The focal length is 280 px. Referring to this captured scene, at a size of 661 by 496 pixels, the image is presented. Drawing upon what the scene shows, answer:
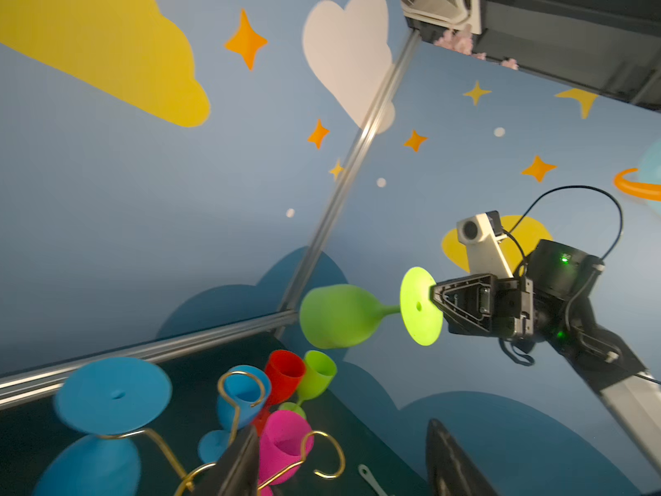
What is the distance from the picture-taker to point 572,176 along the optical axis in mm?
613

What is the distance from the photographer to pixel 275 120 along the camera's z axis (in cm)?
57.9

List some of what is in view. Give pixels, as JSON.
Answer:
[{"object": "blue glass", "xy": [92, 464]}]

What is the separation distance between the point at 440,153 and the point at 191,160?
0.592 meters

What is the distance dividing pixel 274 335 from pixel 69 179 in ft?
2.273

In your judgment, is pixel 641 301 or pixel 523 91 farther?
pixel 523 91

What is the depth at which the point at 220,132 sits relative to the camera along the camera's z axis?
1.652 ft

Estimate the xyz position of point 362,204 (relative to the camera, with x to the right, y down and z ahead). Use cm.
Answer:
(9.6, -11.6, 85.2)

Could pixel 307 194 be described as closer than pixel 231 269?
No

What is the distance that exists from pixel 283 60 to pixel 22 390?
0.624 metres

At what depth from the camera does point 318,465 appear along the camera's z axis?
588 millimetres

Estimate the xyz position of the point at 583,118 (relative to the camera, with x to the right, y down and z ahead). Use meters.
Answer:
(0.548, -0.260, 0.613)

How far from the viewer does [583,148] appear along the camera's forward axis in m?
0.608

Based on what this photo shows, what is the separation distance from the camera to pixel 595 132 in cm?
60.0

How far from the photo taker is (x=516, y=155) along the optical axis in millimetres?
666

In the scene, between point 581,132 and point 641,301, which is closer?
point 641,301

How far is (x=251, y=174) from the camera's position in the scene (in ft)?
1.964

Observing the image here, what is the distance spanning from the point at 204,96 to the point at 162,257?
272 mm
